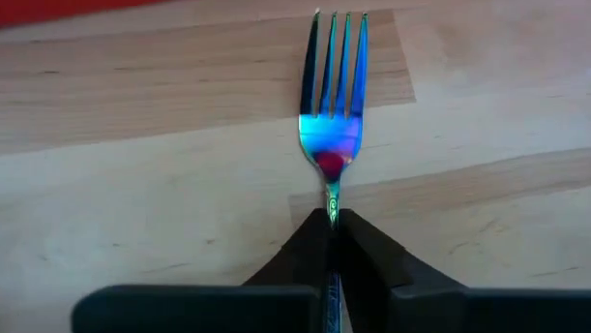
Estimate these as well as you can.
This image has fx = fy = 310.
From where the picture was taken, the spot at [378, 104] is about 0.12 m away.
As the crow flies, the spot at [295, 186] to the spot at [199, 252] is 0.04 m.
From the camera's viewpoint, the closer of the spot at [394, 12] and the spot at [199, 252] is the spot at [199, 252].
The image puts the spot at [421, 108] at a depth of 0.13 m.
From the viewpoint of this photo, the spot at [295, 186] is 0.12 m away.
